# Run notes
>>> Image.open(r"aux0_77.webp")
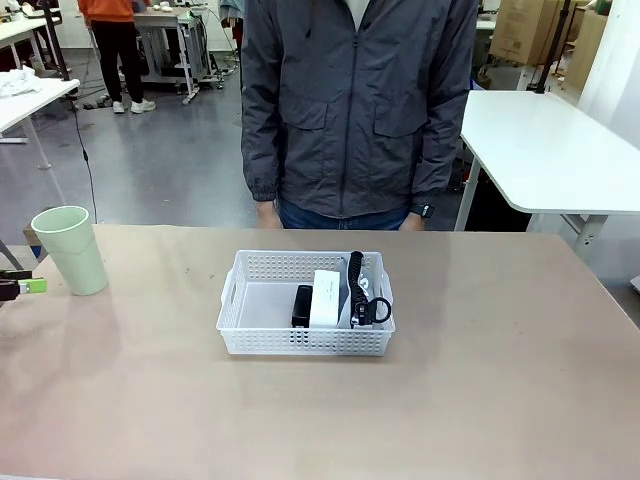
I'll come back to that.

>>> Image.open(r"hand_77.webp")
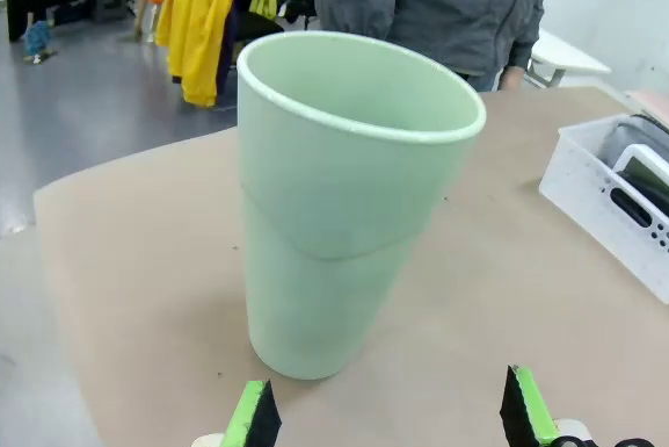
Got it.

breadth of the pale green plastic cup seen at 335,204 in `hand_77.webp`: 71 millimetres
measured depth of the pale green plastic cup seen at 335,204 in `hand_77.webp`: 127 millimetres
